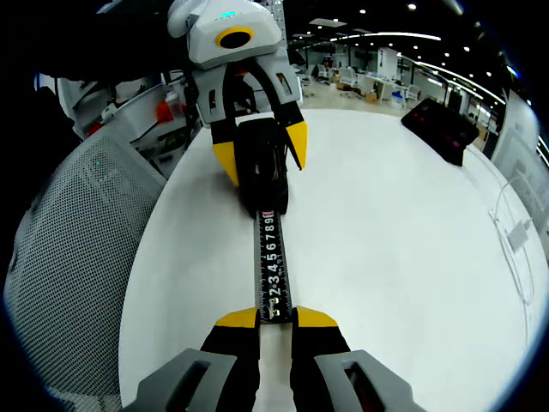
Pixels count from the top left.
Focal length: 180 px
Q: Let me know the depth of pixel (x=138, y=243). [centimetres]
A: 20.7 centimetres
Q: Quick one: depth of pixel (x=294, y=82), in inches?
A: 5.3 inches
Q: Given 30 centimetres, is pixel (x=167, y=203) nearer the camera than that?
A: yep
